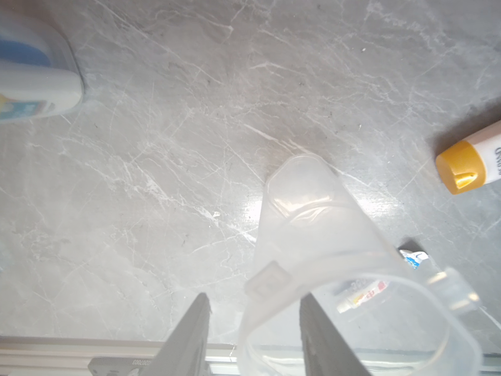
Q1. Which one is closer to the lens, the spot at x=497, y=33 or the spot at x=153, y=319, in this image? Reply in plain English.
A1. Out of the spot at x=497, y=33 and the spot at x=153, y=319, closest to the camera is the spot at x=497, y=33.

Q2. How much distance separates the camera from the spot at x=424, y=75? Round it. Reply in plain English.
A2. The distance between the lens and the spot at x=424, y=75 is 6 inches.

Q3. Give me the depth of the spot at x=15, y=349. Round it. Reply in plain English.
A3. From the lens, the spot at x=15, y=349 is about 14 inches away.

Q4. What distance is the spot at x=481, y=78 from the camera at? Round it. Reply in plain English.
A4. The depth of the spot at x=481, y=78 is 6 inches.

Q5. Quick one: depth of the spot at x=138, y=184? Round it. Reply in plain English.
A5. The distance from the camera to the spot at x=138, y=184 is 9 inches.

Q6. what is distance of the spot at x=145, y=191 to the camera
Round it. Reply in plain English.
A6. Measured from the camera, the spot at x=145, y=191 is 9 inches away.

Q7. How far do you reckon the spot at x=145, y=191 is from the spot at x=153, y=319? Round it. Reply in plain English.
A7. Straight-line distance, the spot at x=145, y=191 to the spot at x=153, y=319: 7 inches.

